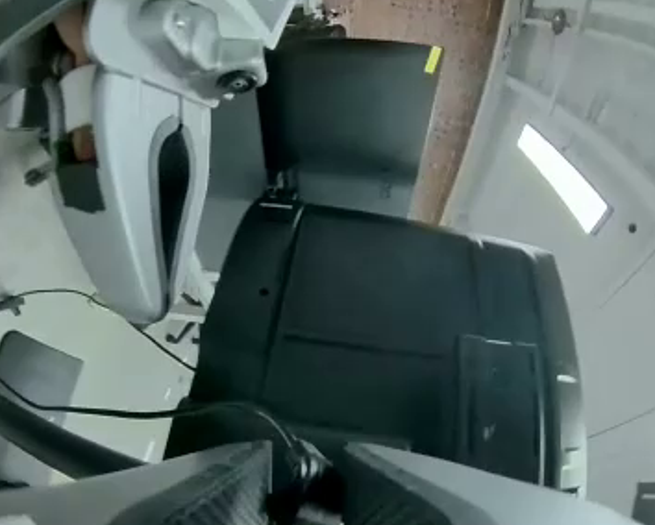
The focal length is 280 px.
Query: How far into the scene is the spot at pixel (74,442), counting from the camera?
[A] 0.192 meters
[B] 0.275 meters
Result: [A]
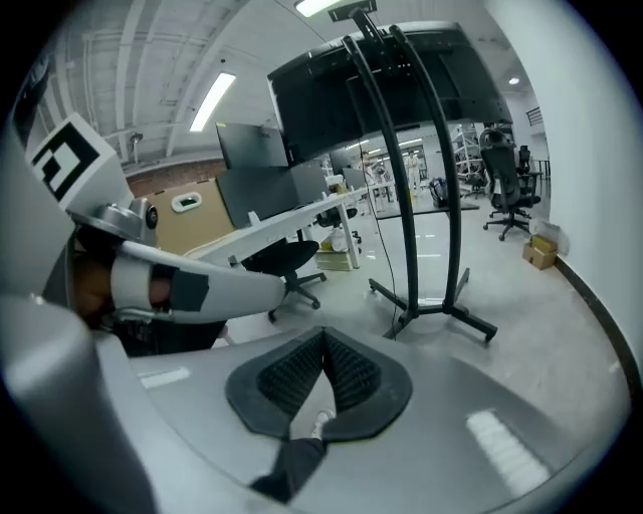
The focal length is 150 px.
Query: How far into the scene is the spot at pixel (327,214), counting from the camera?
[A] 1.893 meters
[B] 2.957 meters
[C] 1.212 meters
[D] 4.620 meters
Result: [A]
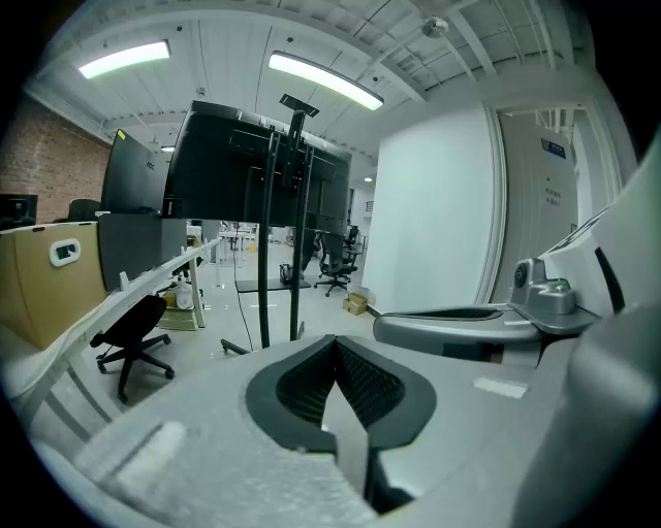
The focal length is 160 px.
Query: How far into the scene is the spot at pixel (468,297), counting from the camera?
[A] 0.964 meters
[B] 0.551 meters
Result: [A]
